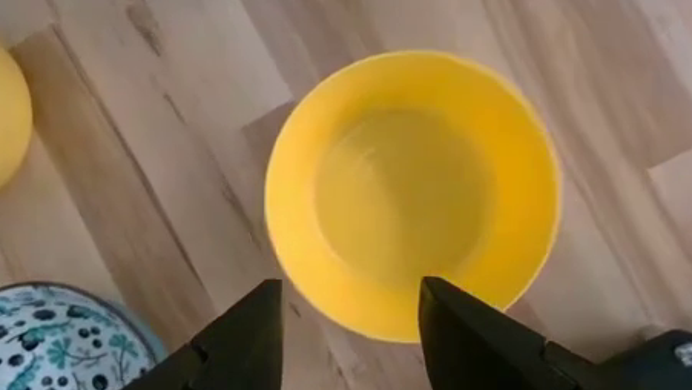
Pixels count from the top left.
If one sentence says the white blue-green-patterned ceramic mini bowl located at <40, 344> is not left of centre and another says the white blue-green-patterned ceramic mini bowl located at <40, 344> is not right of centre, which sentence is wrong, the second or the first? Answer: the first
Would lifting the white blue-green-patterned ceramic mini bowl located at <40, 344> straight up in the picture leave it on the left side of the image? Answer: yes
